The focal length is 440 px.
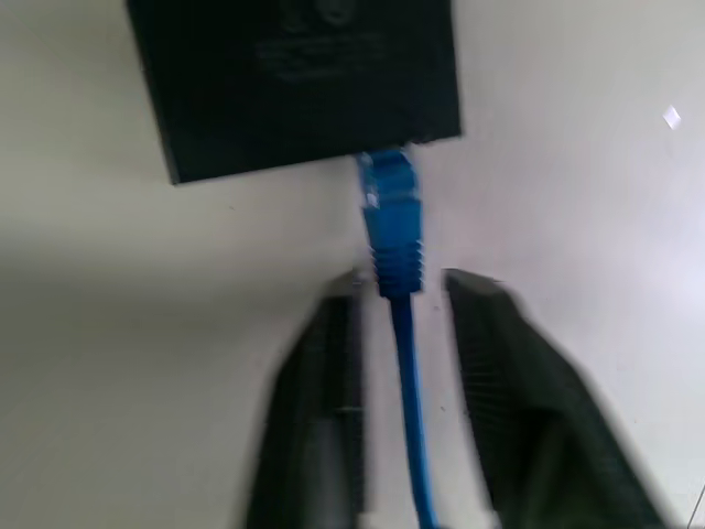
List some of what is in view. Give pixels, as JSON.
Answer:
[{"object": "blue Ethernet cable", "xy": [394, 226]}]

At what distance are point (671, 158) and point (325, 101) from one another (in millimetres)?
102

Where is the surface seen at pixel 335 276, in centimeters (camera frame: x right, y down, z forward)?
(-0.3, 0.3, 9.8)

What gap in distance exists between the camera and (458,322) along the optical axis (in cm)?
8.6

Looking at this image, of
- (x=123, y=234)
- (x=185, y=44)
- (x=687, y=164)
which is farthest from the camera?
(x=687, y=164)

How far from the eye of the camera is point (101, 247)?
83mm

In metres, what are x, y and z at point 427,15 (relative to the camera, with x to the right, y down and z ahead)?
(0.013, -0.040, 0.069)

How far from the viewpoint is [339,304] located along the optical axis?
82 millimetres

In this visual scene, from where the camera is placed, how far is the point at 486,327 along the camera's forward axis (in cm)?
7.4

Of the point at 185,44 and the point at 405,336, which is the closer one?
the point at 185,44

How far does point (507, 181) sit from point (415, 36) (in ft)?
0.139

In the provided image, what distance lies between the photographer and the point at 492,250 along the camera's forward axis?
0.103 m

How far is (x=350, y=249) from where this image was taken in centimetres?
9.8

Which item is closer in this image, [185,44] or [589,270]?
[185,44]

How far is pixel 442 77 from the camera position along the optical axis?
0.073m

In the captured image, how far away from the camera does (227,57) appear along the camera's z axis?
6.3 cm

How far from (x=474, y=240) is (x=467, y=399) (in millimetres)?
37

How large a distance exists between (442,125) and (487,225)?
0.033m
